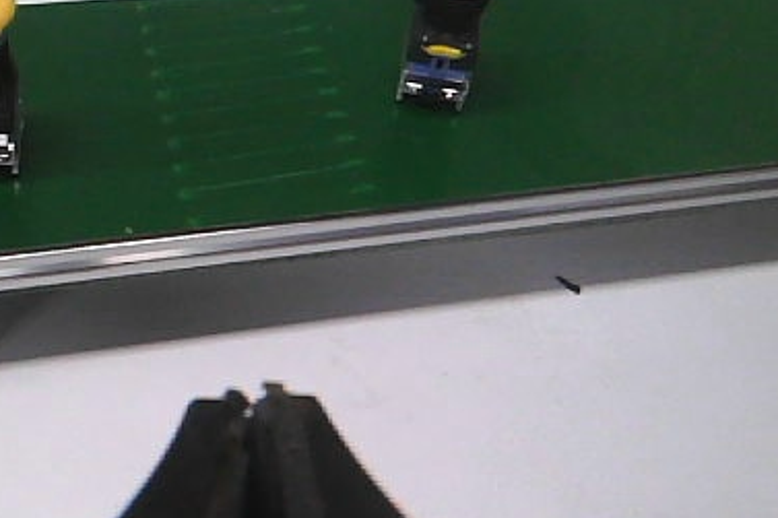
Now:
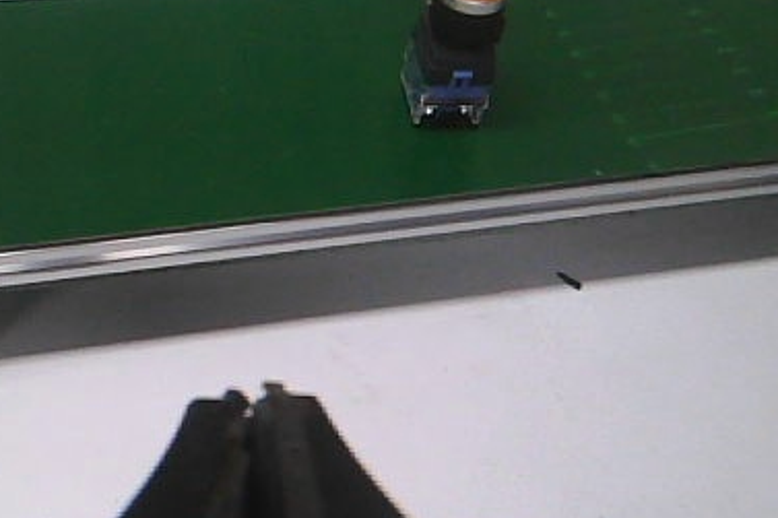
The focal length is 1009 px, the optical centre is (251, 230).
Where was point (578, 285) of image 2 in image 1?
[577, 289]
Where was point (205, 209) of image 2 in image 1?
[205, 213]
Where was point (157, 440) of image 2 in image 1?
[158, 444]
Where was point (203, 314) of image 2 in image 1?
[203, 318]
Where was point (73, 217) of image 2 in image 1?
[74, 221]
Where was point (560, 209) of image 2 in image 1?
[559, 213]
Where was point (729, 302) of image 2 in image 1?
[728, 306]
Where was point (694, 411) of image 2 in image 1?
[693, 415]
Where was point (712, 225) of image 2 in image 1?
[712, 229]
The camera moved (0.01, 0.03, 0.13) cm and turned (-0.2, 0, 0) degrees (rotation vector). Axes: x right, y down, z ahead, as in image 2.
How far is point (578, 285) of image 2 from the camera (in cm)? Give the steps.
In image 1: (577, 289)
Lens distortion: small
Corrected for the turn = (577, 289) rotated by (0.2, 0, 0) degrees = (577, 285)
Disparity in x = 577 - 578 = -1 px, too small to triangulate
Estimated depth ≈ 47.2 cm
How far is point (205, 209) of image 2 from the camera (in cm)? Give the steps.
In image 1: (205, 213)
Lens distortion: small
Corrected for the turn = (205, 213) rotated by (0.2, 0, 0) degrees = (205, 209)
Disparity in x = 205 - 205 = 0 px, too small to triangulate
Estimated depth ≈ 39.4 cm
